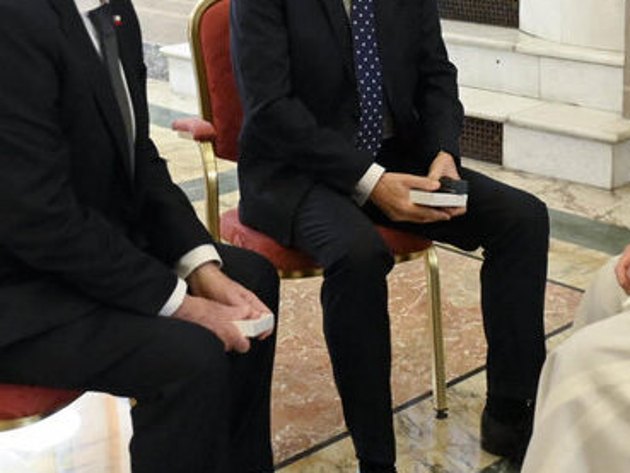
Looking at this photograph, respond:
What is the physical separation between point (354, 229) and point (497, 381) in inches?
18.6

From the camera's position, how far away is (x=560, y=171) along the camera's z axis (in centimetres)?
465

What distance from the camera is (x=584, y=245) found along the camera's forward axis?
3946 mm

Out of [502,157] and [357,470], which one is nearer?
[357,470]

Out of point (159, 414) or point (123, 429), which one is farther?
point (123, 429)

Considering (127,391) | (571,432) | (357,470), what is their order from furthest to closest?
(357,470) → (127,391) → (571,432)

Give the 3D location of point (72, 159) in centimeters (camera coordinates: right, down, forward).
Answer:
(-38, -12, 203)

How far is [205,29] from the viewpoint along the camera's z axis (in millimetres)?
2782

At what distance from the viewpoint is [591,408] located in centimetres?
167

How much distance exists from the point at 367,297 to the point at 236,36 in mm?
632

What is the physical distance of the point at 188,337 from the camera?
1.98 m

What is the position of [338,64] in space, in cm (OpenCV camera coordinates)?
(5, -36, 261)

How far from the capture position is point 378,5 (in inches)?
104

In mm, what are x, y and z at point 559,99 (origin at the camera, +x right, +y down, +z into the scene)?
(972, -544, 4950)

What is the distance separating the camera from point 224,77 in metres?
2.80

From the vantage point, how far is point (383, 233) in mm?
2582

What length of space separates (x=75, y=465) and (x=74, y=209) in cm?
92

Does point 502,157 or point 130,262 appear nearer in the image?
point 130,262

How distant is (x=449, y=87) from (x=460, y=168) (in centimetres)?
20

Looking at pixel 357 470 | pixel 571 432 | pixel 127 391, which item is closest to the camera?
pixel 571 432

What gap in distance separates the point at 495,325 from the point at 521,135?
2.29 meters

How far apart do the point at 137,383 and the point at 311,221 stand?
2.00 ft

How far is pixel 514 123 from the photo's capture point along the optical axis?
472cm
